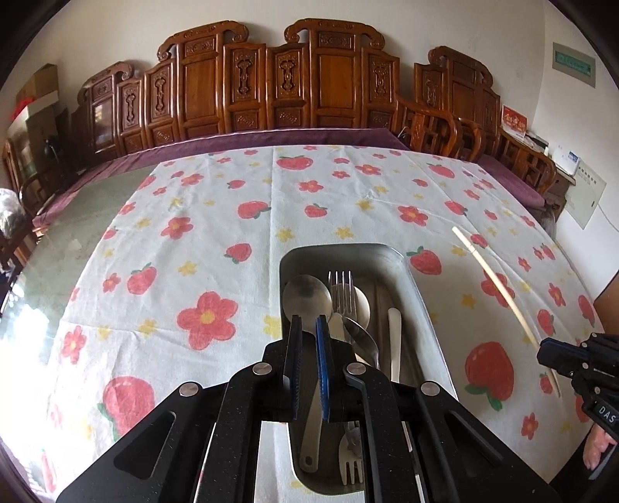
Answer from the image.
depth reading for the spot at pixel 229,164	19.2 inches
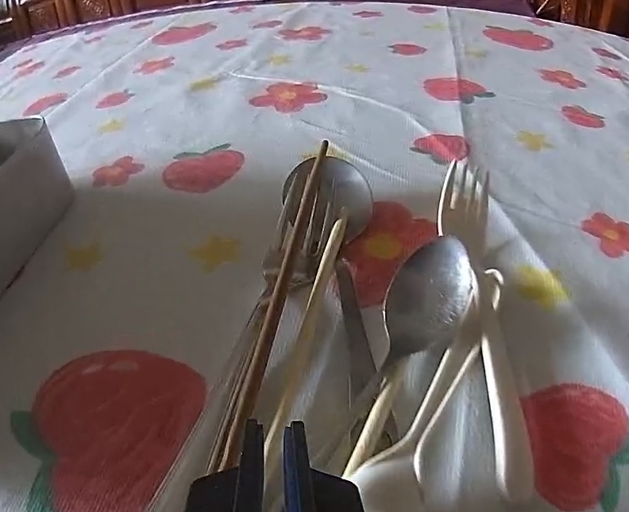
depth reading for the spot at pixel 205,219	9.6 inches
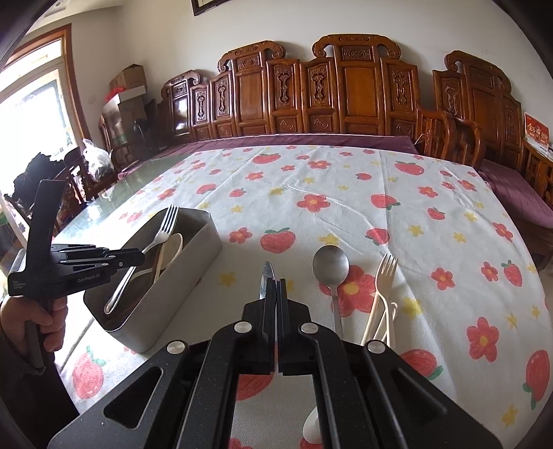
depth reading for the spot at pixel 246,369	2.6 inches
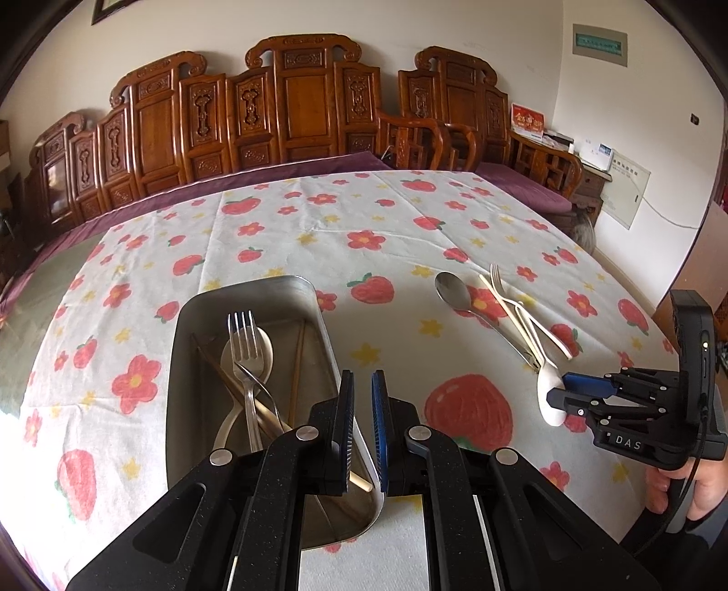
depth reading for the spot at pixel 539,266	14.6 inches
